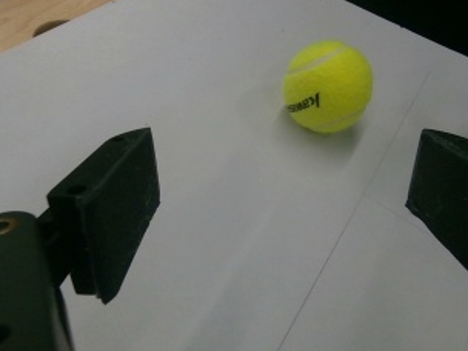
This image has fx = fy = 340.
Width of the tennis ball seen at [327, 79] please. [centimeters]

6.2 centimeters.

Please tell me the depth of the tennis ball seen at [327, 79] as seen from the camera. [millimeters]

223 millimeters.

